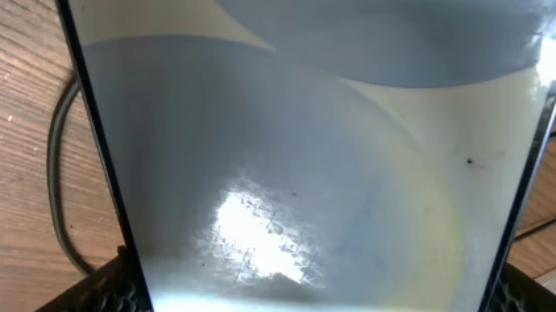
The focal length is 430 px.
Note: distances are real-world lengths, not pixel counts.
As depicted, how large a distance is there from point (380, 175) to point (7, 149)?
0.610 ft

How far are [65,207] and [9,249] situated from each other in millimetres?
51

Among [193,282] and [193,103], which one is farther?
[193,282]

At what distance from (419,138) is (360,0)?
2.5 centimetres

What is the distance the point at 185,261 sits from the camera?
3.54 inches

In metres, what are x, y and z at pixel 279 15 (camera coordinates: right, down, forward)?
(0.000, -0.021, 0.063)

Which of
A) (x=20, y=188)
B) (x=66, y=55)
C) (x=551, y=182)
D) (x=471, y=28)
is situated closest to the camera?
(x=471, y=28)

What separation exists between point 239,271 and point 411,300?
0.118ft

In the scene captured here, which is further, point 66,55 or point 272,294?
point 66,55

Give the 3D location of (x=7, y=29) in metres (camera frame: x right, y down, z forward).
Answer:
(-0.095, -0.045, 0.157)

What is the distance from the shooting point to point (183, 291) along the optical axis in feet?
0.310

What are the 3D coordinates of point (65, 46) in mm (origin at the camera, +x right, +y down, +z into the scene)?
(-79, -41, 165)

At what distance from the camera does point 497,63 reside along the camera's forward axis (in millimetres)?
61

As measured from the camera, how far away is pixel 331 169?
74 mm

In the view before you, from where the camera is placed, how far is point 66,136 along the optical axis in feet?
0.653

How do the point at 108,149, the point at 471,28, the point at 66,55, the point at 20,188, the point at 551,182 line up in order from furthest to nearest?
the point at 551,182 → the point at 20,188 → the point at 66,55 → the point at 108,149 → the point at 471,28

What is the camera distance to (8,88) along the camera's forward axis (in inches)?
6.92

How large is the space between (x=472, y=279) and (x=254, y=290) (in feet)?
0.144

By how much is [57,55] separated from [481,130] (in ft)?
0.517

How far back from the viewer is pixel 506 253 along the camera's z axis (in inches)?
3.10

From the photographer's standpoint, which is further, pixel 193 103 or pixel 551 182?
pixel 551 182

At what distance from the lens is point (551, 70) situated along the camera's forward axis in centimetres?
5.9

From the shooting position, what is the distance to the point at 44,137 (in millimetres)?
197
